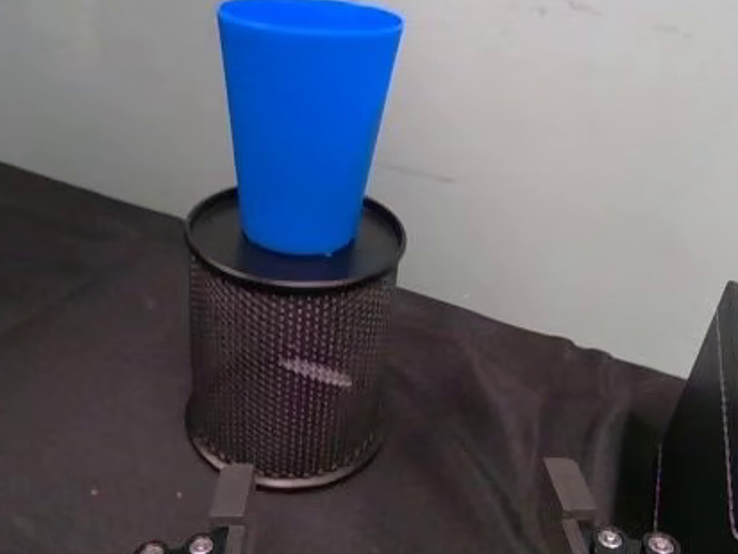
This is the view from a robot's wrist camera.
- the surface at (561, 186) or the surface at (699, 397) in front: the surface at (699, 397)
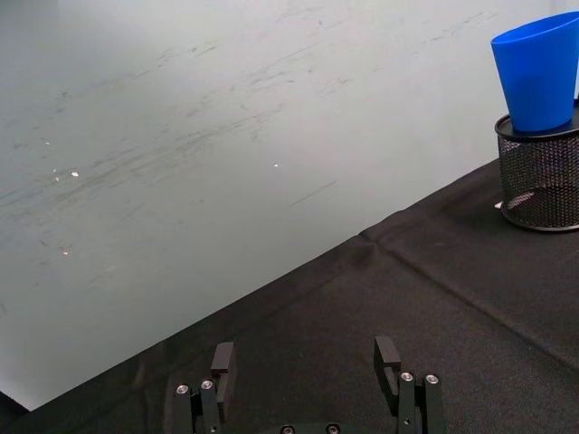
- the surface at (265, 311) or the surface at (510, 112) in front: the surface at (510, 112)
